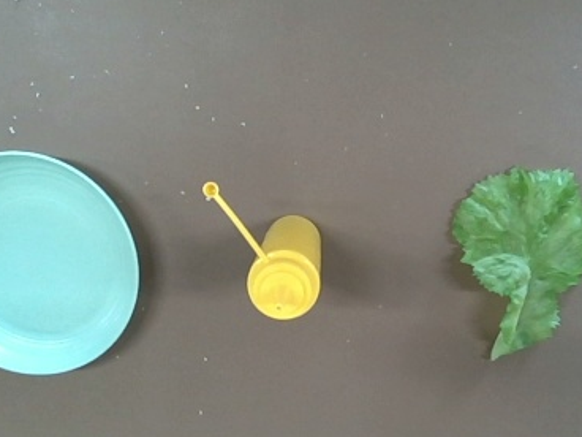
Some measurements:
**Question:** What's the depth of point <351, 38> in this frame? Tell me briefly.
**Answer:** Depth: 50.6 cm.

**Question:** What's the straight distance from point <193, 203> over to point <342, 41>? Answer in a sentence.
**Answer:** I get 18.5 cm.

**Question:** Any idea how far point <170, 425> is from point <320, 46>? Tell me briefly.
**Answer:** About 37.0 cm, straight-line.

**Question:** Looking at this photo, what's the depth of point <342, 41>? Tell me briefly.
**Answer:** About 50.7 cm.

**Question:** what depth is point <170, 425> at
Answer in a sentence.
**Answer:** I'd say 57.5 cm.

